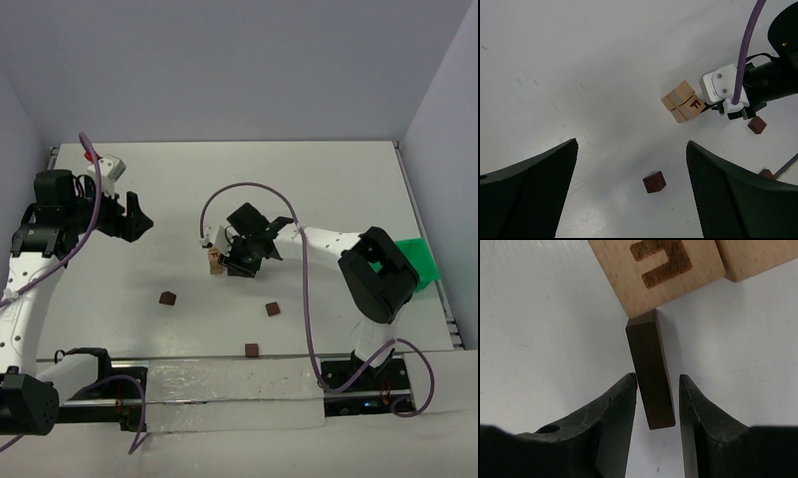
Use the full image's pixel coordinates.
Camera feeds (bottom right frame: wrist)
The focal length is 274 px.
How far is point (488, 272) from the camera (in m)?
0.141
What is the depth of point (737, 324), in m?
0.158
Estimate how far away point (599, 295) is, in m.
0.148
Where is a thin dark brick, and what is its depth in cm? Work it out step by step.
Location: (649, 354)
Edge pixels: (636, 373), (666, 367)
Span in the image = sqrt((666 - 636)^2 + (373 - 367)^2) = 31 px
Actual span: about 1.5 cm
Depth = focal length * actual span / span in the image = 274 * 1.5 / 31 = 13.3 cm
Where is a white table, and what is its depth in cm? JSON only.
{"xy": [522, 285], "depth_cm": 14.5}
